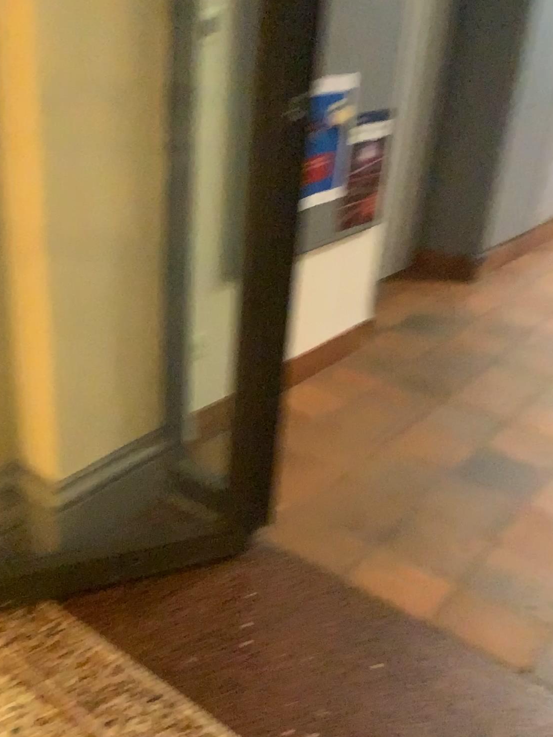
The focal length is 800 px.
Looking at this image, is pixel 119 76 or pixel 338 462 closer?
pixel 119 76

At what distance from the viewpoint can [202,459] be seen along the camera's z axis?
241 centimetres

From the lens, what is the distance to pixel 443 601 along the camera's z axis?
2083 millimetres

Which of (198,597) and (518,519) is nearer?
(198,597)

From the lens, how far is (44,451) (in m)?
2.03

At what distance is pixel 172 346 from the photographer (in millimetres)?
2202

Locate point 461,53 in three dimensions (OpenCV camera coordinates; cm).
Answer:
(95, -161, 420)

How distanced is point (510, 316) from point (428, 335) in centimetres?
59

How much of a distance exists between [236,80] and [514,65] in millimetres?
2899

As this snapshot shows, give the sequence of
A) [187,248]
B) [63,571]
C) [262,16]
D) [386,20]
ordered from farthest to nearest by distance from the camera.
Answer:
[386,20]
[63,571]
[187,248]
[262,16]

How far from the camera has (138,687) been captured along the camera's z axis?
1732mm

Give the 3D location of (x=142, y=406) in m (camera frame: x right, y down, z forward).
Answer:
(-0.39, 0.11, 2.29)

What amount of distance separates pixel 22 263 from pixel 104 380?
401 mm

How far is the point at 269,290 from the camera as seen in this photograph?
189 cm

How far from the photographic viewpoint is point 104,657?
5.90 ft

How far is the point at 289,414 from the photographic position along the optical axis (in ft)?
9.59

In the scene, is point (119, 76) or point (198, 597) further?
point (198, 597)

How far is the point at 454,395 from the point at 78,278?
5.84ft

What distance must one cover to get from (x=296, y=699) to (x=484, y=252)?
11.1 ft

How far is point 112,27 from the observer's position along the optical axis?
1751 mm

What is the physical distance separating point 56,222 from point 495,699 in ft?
4.77

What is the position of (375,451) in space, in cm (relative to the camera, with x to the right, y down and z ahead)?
(34, 28, 274)

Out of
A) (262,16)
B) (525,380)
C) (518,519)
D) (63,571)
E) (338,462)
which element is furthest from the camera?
(525,380)
